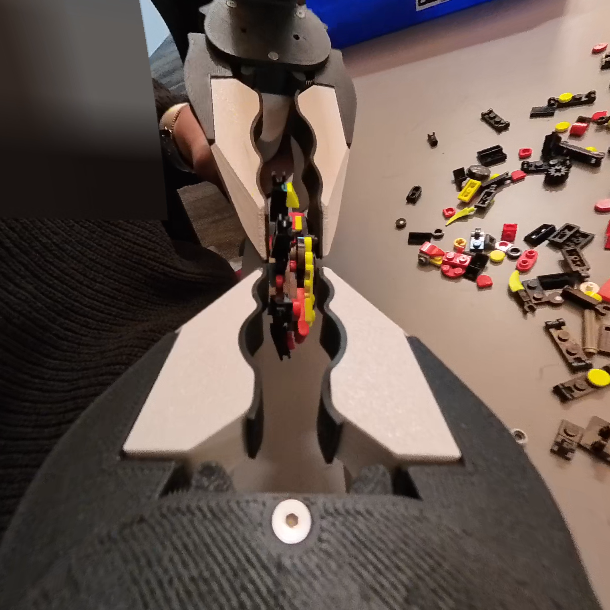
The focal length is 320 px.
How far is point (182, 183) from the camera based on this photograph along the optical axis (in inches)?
13.42

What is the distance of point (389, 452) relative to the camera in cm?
6.5

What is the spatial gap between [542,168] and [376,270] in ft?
0.445

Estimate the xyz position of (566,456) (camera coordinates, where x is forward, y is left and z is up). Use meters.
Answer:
(0.155, -0.120, -0.070)

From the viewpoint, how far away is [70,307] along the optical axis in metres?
0.179

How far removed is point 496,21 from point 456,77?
0.307ft

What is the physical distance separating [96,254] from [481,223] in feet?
0.854

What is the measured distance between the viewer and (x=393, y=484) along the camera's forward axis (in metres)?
0.067

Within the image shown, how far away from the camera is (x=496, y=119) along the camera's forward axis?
0.270 metres

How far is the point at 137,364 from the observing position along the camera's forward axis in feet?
0.268

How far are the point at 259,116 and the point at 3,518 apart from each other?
0.221 metres

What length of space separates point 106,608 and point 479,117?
0.364 meters

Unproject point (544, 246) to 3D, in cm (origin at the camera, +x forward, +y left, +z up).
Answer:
(20.9, -15.0, 3.7)

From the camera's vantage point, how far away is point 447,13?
0.387 metres

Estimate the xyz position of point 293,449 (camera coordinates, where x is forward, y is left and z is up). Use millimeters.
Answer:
(201, 8, -89)

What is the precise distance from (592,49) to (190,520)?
0.426 metres

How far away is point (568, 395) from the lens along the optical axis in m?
0.163

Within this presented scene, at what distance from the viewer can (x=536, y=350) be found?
18.2 centimetres
